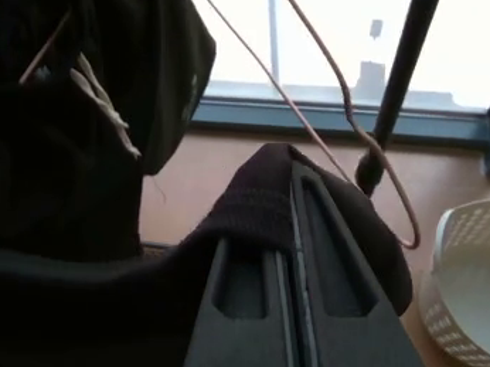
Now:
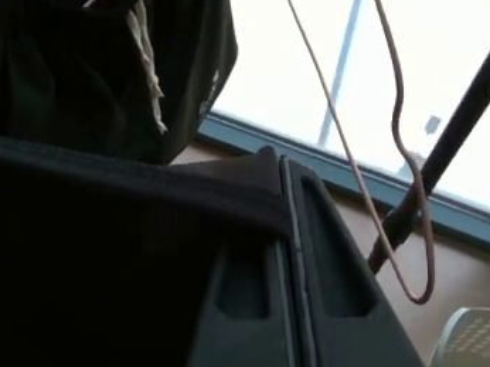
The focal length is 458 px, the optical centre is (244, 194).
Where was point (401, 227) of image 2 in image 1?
[373, 171]
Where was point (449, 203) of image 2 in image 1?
[411, 113]
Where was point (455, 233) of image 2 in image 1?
[423, 139]
